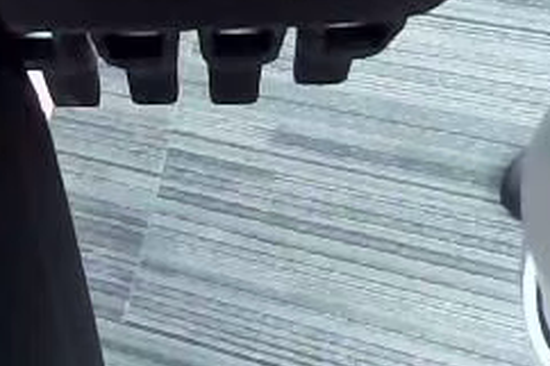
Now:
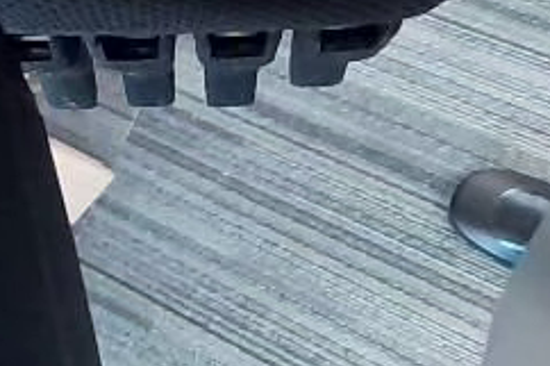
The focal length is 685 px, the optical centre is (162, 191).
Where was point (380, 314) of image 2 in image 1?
[453, 319]
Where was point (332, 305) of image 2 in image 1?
[403, 319]
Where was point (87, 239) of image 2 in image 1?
[138, 301]
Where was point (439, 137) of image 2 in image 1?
[472, 134]
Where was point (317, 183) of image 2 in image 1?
[359, 201]
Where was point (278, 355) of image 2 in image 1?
out of view
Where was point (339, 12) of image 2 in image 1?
on the gripper
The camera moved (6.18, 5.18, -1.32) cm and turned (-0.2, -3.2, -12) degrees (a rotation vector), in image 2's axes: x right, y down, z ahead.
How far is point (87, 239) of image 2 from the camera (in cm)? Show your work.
Match in image 1: (138, 301)
Lens distortion: small
Corrected for the turn = (138, 301) rotated by (0.2, 3.2, 12) degrees = (154, 295)
Parallax in x = 154 - 87 = 67 px
Pixels from centre = 154 - 162 = -8 px
Depth = (focal length · move right - pixels from centre · move ahead) / parallax = (685 · 6.18 - (-8) · (-1.32)) / 67 = (4233.3 - 10.56) / 67 = 4222.74 / 67 = 63.0 cm
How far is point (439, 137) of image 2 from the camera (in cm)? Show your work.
Match in image 1: (472, 134)
Lens distortion: small
Corrected for the turn = (472, 134) rotated by (0.2, 3.2, 12) degrees = (525, 202)
Parallax in x = 525 - 439 = 86 px
Pixels from centre = 525 - 162 = 363 px
Depth = (focal length · move right - pixels from centre · move ahead) / parallax = (685 · 6.18 - 363 · (-1.32)) / 86 = (4233.3 - (-479.16)) / 86 = 4712.46 / 86 = 54.8 cm
